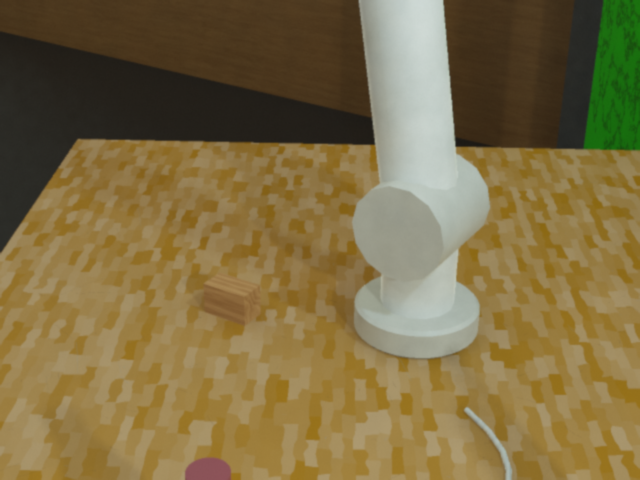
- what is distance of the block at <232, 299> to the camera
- 45.1 inches
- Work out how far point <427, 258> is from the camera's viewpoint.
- 40.8 inches
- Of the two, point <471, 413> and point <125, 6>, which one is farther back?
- point <125, 6>
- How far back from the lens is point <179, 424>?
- 39.0 inches
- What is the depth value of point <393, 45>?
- 38.8 inches
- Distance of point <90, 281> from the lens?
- 48.8 inches
